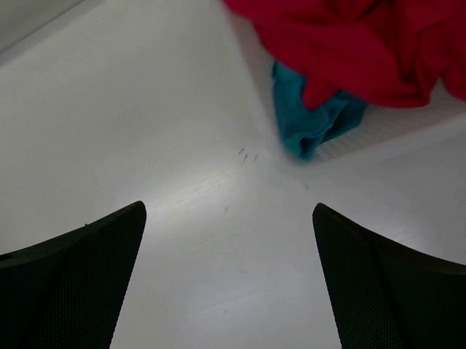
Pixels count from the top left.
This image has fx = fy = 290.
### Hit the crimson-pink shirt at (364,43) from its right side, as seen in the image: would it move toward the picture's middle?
yes

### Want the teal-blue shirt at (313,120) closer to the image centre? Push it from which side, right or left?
right

